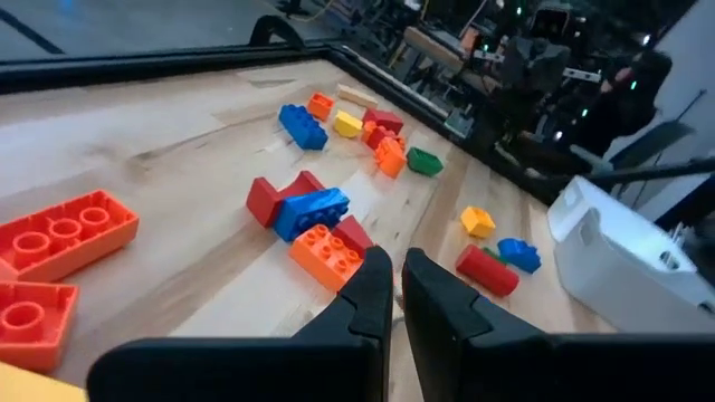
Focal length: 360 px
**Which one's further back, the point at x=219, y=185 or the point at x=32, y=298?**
the point at x=219, y=185

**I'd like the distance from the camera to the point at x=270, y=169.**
approx. 0.369 meters

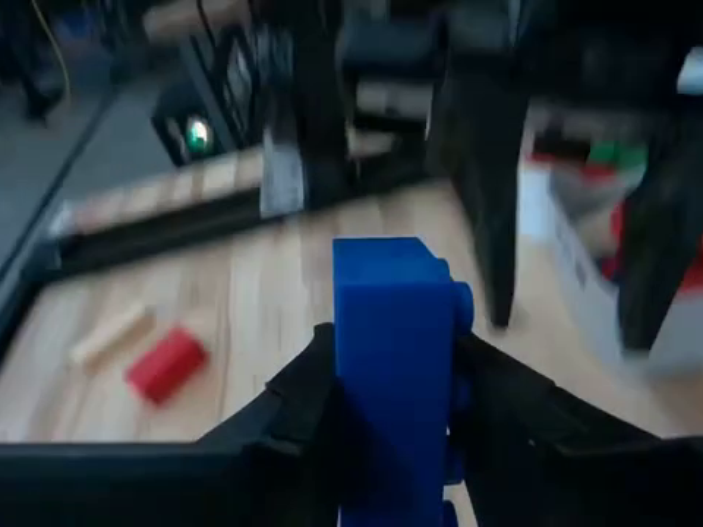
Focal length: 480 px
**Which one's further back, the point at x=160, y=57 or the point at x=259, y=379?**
the point at x=160, y=57

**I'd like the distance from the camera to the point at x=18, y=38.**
approx. 3.585 meters

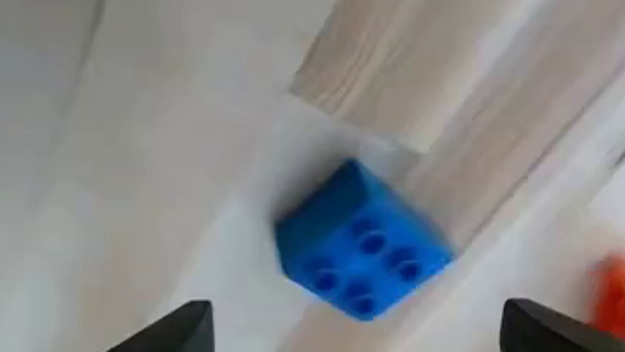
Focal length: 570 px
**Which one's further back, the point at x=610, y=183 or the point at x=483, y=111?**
the point at x=610, y=183

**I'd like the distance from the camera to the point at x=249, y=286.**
approx. 0.175 meters

